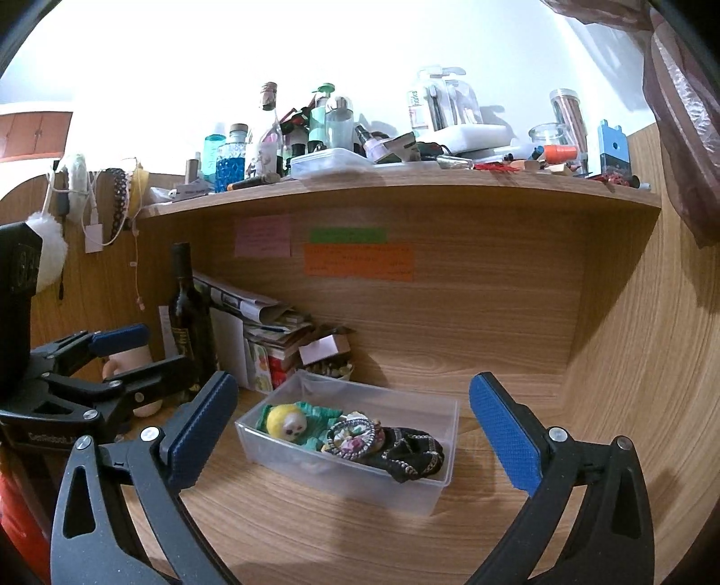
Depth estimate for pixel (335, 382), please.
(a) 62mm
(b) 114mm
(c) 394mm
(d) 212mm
(c)
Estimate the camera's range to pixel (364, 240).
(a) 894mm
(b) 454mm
(b)
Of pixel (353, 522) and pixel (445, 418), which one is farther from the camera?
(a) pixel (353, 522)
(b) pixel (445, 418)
(b)
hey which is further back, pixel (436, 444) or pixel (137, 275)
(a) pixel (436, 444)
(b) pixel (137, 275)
(b)
